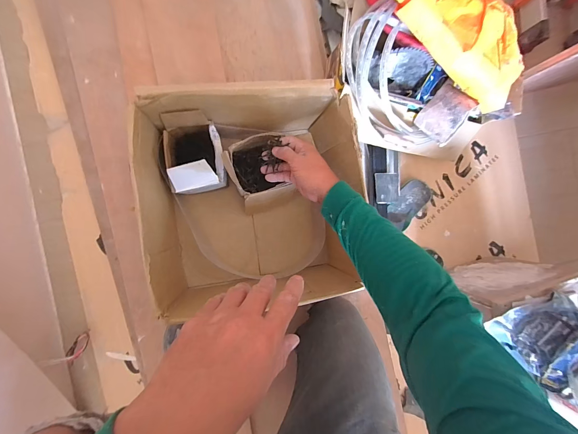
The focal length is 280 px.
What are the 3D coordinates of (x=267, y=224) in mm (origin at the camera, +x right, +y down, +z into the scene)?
(-53, 19, 677)

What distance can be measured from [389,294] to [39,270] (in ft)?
2.540

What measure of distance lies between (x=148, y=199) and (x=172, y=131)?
168mm

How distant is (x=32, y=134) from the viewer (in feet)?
2.215

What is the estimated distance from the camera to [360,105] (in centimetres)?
58.4

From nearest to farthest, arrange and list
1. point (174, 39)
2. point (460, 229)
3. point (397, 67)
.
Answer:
point (397, 67) → point (174, 39) → point (460, 229)

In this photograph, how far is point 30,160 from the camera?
0.676 metres

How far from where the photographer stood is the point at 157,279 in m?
0.464

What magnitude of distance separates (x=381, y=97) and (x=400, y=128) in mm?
86

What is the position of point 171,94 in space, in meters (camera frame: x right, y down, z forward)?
(-0.189, -0.196, 0.451)

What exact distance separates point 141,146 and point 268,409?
0.694 m

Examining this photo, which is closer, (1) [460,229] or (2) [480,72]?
(2) [480,72]

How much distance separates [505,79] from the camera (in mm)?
531

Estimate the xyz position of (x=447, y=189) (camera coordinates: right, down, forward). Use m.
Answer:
(0.462, -0.079, 0.818)

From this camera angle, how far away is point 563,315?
0.530m

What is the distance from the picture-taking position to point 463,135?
72.9 centimetres

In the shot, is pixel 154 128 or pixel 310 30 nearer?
pixel 154 128

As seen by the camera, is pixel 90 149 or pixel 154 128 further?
pixel 90 149

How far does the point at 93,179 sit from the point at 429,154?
844 millimetres

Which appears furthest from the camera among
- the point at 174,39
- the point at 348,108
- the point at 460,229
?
the point at 460,229

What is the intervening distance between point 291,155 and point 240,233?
0.255 meters

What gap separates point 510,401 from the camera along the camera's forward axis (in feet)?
0.721

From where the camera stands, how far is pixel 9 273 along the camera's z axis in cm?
59.3
